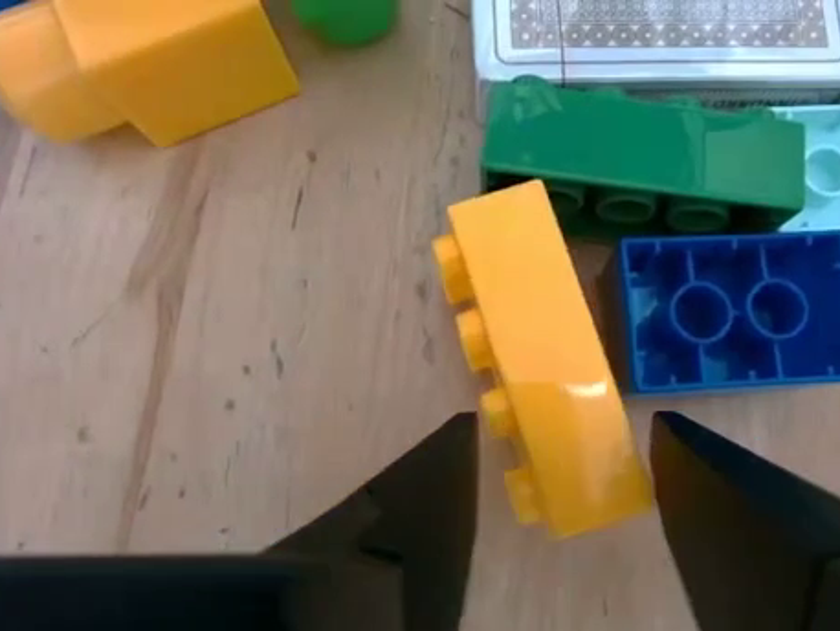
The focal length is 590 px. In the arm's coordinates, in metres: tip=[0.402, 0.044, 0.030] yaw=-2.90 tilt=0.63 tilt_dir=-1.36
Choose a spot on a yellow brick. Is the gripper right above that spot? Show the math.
Yellow brick: at (532, 358)
Where the gripper would land: (564, 433)
Error right in the image ≈ -0.006 m
Error up in the image ≈ 0.013 m
Image right, in the arm's axes = (cos(yaw), sin(yaw)) = (cos(-2.90), sin(-2.90)) = (-0.971, -0.239)
Image up, in the arm's axes = (-sin(yaw), cos(yaw)) = (0.239, -0.971)
Move = error right · image right + error up · image up = -0.006 · (-0.971, -0.239) + 0.013 · (0.239, -0.971) = (0.009, -0.011) m
New position = tip + move = (0.402, 0.044) + (0.009, -0.011) = (0.411, 0.033) m
Length of the move = √(0.009² + (-0.011)²) = 0.014 m
Lined up (within 0.02 m)? 0.014 < 0.02, so yes
